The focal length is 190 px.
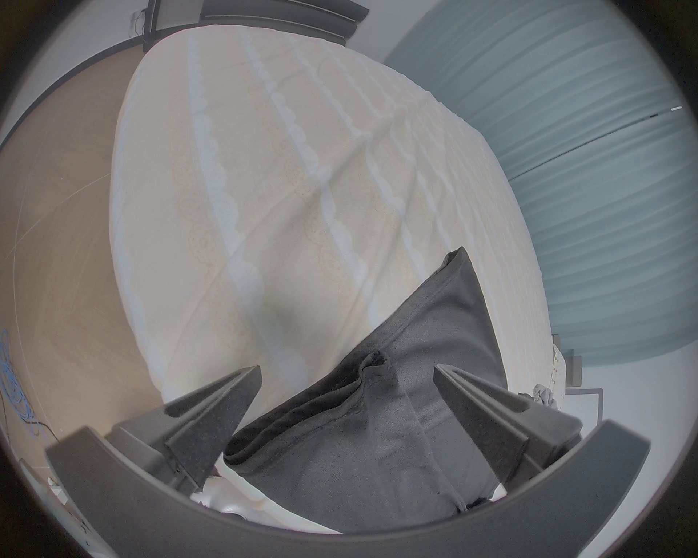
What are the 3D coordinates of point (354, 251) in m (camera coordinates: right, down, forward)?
(0.005, -0.022, 0.148)

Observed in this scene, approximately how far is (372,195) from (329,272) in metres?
0.092

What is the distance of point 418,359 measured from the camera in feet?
0.507

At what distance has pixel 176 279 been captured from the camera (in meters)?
0.084

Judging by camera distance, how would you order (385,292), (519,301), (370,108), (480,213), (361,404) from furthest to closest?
(519,301)
(480,213)
(370,108)
(385,292)
(361,404)

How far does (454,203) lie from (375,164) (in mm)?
163

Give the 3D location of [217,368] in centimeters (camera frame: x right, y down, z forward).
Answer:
(-7.2, 5.0, 8.6)

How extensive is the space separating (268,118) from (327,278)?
0.513 ft

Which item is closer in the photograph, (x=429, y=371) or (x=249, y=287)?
(x=249, y=287)

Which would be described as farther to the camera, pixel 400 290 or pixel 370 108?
pixel 370 108

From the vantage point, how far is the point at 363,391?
4.62 inches

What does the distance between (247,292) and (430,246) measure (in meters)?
0.191

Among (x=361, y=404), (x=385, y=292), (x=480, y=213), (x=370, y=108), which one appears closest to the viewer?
(x=361, y=404)

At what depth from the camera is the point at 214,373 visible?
0.277 feet

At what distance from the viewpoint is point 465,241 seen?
25.7 centimetres

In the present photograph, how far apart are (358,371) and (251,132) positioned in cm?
20.4

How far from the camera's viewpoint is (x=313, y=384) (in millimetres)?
112

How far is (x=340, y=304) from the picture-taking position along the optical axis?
0.437 ft

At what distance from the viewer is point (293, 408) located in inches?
3.80

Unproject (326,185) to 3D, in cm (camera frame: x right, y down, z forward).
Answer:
(-1.7, -7.4, 14.1)

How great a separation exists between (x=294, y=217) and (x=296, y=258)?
0.029 meters

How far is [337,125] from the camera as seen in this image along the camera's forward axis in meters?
0.172

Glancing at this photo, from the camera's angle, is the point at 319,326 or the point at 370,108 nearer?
the point at 319,326
